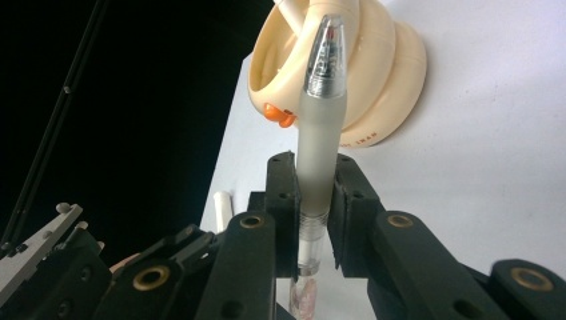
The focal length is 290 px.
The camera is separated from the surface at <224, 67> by 132.6 centimetres.
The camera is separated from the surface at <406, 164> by 19.3 centimetres.
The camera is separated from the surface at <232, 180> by 46.6 centimetres.
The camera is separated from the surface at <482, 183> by 15.0 centimetres.
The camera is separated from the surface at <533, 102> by 14.0 centimetres.
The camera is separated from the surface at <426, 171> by 17.9 centimetres.
